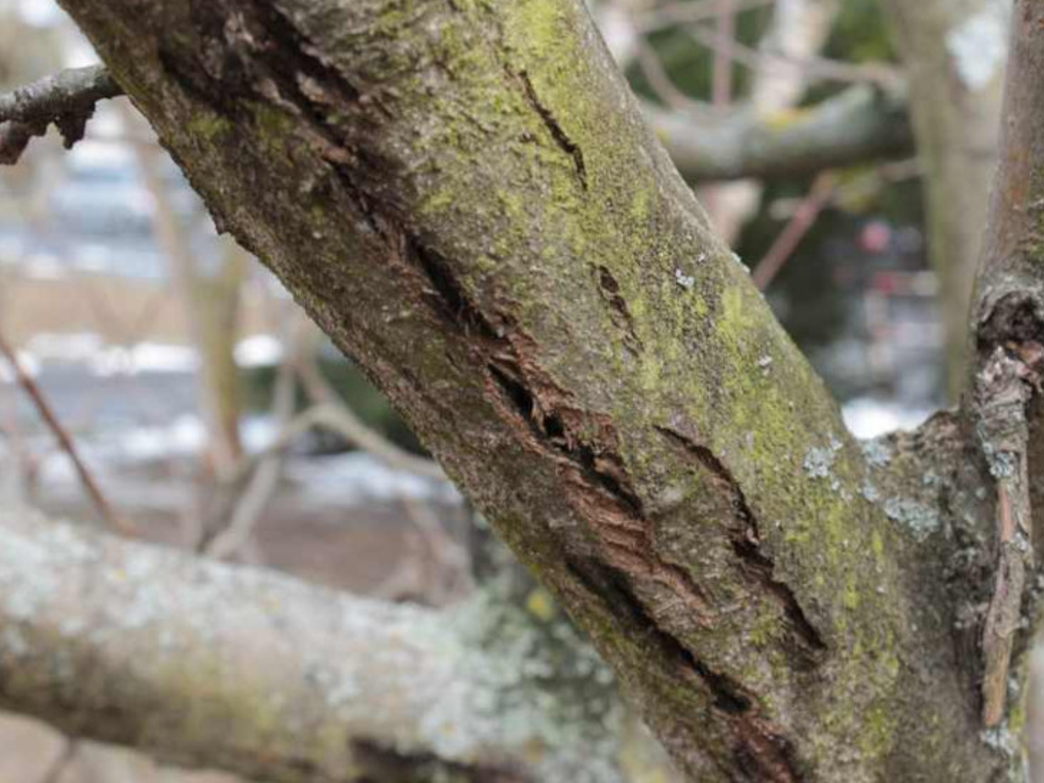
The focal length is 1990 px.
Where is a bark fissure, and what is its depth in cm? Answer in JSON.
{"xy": [752, 550], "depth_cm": 50.1}
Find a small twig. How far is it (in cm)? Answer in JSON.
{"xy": [1011, 510], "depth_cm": 53.6}
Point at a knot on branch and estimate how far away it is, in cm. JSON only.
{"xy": [43, 112], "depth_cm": 47.1}
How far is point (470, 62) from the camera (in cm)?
42.8
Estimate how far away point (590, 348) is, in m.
0.462
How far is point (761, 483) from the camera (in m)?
0.498
